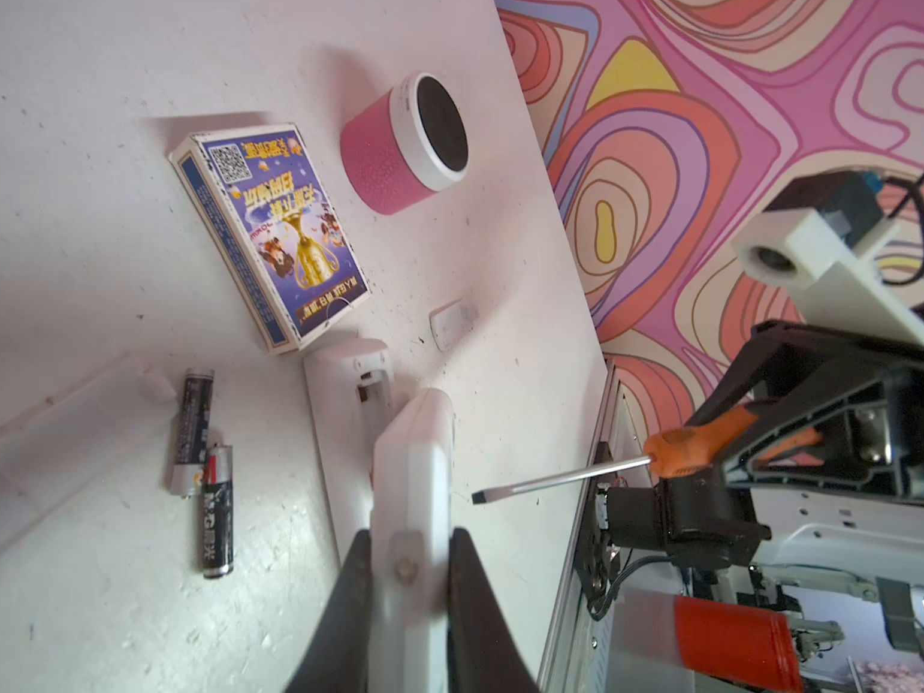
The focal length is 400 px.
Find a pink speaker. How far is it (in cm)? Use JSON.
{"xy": [405, 142], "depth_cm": 22.1}
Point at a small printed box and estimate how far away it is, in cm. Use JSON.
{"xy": [249, 177], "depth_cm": 17.1}
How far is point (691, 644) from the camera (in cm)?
68.6
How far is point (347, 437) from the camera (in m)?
0.185
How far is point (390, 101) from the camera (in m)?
0.225
